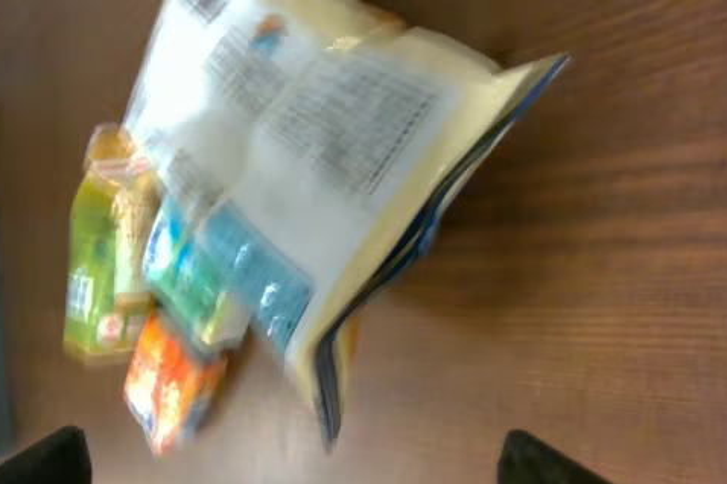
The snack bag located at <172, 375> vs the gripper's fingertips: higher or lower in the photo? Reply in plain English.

In the photo, the snack bag located at <172, 375> appears higher than the gripper's fingertips.

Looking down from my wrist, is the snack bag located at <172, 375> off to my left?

yes

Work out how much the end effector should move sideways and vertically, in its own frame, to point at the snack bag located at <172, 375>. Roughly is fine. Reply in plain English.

It's 68 millimeters to the left and 97 millimeters down.

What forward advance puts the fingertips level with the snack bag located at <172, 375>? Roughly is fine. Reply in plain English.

156 millimeters or so.

